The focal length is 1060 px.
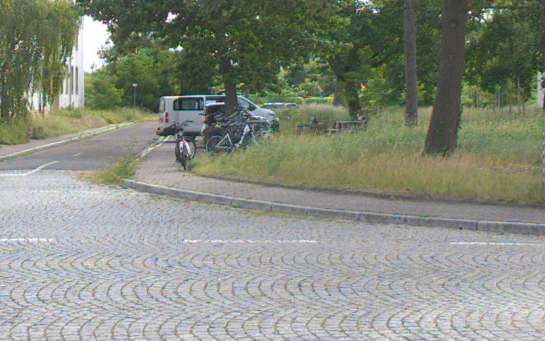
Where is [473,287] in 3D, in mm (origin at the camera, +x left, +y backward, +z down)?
(-1640, -8802, 907)

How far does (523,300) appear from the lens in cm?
829

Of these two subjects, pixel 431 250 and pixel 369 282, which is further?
pixel 431 250

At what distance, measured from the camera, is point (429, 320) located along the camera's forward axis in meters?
7.54

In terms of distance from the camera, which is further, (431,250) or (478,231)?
(478,231)

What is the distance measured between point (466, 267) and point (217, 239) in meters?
3.19

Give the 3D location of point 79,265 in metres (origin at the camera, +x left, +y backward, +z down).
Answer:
(1.82, -9.95, 0.84)

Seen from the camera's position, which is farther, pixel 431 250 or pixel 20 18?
pixel 20 18

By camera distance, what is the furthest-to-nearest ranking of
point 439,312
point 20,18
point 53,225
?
point 20,18, point 53,225, point 439,312

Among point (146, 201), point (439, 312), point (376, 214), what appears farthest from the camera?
point (146, 201)

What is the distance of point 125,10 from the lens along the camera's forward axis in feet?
111

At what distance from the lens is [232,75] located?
35585 millimetres

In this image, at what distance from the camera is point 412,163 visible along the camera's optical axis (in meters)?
21.6

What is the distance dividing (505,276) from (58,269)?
156 inches

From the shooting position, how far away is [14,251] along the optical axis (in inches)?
426

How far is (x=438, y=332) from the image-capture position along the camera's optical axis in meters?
7.15

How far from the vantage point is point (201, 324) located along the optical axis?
7449 mm

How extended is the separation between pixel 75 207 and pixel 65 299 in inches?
308

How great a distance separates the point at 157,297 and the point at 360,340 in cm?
200

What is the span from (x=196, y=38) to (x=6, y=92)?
10.1 m

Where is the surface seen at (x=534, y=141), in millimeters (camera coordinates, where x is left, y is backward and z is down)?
(-5841, -23915, -624)

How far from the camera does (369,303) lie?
319 inches

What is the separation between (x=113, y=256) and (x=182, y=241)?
4.15 ft
